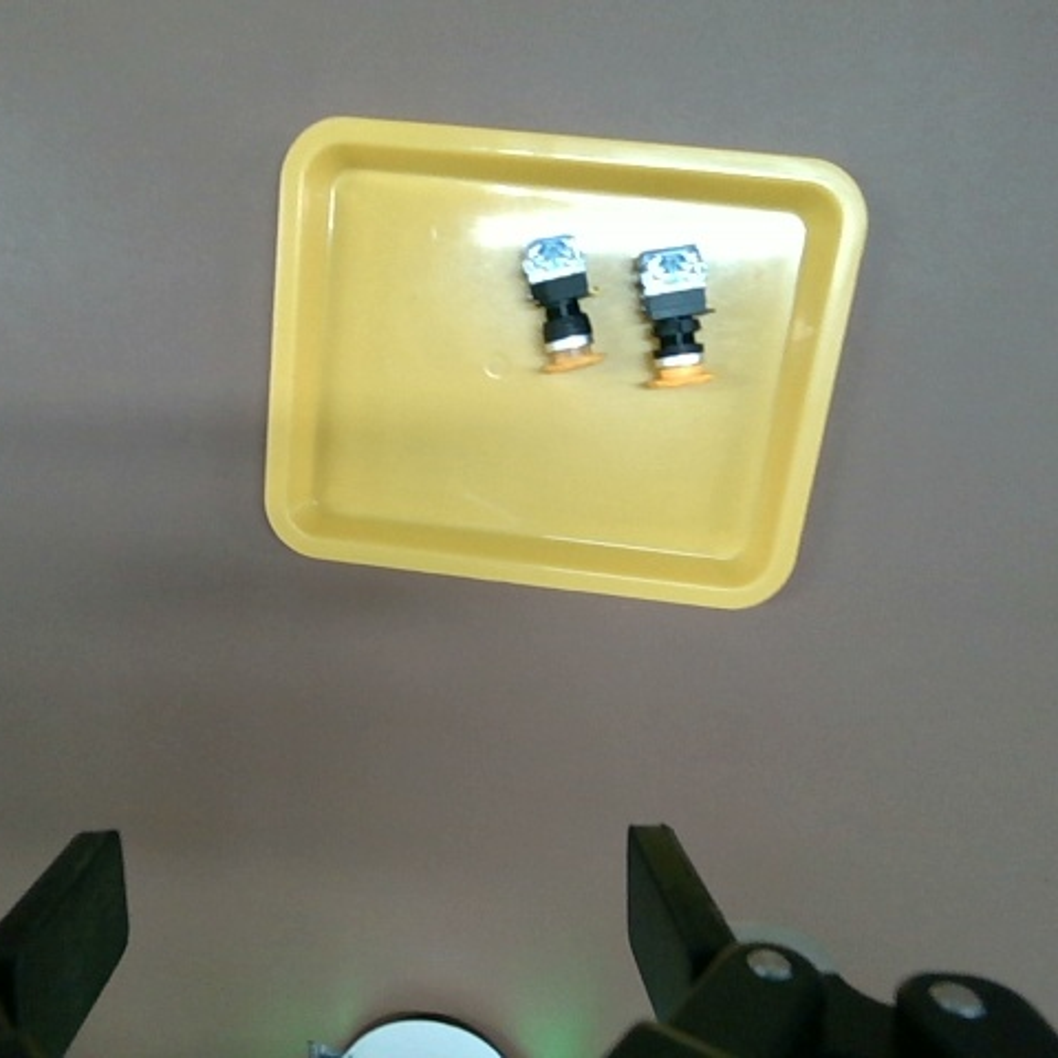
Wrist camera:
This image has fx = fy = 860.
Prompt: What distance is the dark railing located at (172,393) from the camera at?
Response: I don't see any dark railing in this image.

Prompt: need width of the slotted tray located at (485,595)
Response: This image doesn't seem to have a slotted tray in it.

